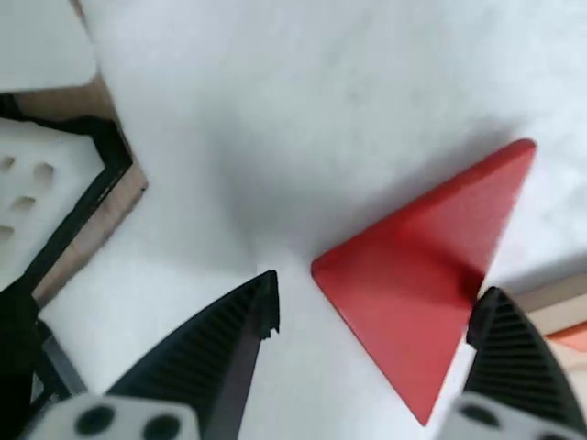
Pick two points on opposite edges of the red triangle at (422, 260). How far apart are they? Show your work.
Physical size ≈ 4.1 cm
Edges: (357, 235), (481, 284)
Size in the image = √((481 - 357)² + (284 - 235)²) = 133 px
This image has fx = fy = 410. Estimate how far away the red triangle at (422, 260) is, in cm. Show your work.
Distance from the camera = focal length · physical size / size in the image = 410 · 4.1 / 133 = 12.6 cm
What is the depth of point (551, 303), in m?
0.120
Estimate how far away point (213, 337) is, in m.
0.097
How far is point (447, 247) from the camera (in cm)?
12.0
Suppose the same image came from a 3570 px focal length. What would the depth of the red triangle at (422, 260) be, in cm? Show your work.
Distance from the camera = focal length · physical size / size in the image = 3570 · 4.1 / 133 = 110.1 cm
